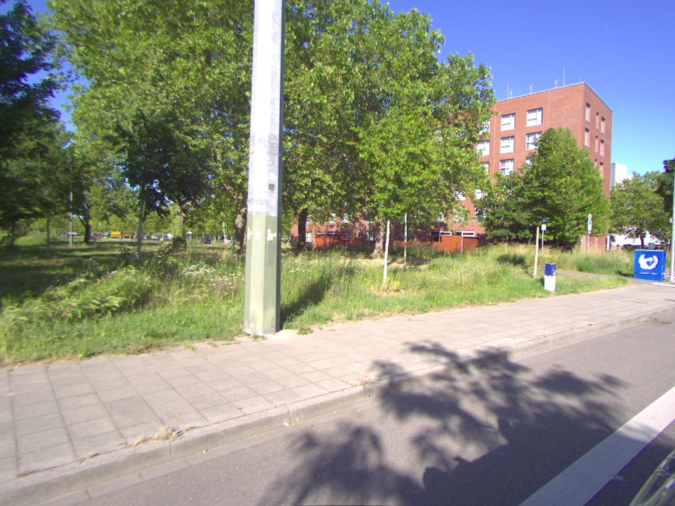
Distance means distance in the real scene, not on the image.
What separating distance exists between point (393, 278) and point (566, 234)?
128 ft

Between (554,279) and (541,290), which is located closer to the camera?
(541,290)

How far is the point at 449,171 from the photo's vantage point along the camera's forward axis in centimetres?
2278

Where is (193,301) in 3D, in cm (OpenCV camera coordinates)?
(-277, 89, 811)

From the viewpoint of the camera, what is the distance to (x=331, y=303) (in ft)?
27.7

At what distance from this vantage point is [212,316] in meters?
7.00

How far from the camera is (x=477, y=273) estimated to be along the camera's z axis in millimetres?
14739

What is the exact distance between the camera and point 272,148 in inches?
246

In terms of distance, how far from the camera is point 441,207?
75.6 feet

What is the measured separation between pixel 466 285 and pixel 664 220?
227ft

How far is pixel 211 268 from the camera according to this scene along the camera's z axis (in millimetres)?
9732

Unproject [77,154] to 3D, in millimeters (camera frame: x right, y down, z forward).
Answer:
(-14916, -5452, 24294)

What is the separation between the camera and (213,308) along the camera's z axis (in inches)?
290

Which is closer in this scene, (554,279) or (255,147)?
(255,147)

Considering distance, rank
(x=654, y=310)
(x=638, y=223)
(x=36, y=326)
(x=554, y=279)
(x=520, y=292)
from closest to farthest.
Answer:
1. (x=36, y=326)
2. (x=654, y=310)
3. (x=520, y=292)
4. (x=554, y=279)
5. (x=638, y=223)

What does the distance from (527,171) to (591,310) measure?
31.0 ft

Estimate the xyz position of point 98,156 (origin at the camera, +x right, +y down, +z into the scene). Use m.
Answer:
(-13.95, -5.42, 24.71)

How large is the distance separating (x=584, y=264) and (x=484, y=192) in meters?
6.42

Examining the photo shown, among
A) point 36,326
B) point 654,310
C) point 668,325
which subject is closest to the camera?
point 36,326

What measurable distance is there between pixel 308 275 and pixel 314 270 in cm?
20

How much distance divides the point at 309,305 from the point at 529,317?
443 cm

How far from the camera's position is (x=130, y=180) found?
12934 mm

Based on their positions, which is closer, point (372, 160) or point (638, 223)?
point (372, 160)
